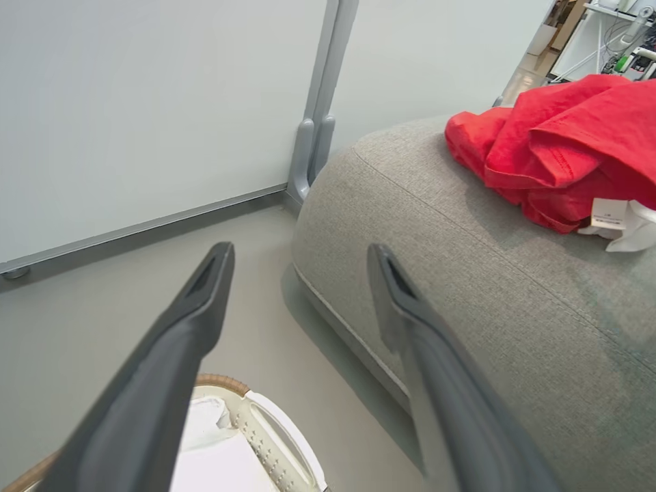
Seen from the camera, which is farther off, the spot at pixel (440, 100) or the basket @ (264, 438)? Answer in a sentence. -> Comparing how far the spot at pixel (440, 100) and the basket @ (264, 438) are from the camera, the farther is the spot at pixel (440, 100).
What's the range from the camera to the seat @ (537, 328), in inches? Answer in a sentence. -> The z-distance from the camera to the seat @ (537, 328) is 12.6 in.
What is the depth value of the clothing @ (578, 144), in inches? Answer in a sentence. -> Along the camera's viewing axis, the clothing @ (578, 144) is 11.7 in out.
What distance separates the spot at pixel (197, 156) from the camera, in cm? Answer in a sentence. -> Measured from the camera, the spot at pixel (197, 156) is 56.6 cm away.
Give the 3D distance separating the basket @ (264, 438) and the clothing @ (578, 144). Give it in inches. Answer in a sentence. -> The real-world distance between the basket @ (264, 438) and the clothing @ (578, 144) is approximately 16.0 in.
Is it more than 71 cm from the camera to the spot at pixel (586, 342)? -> no
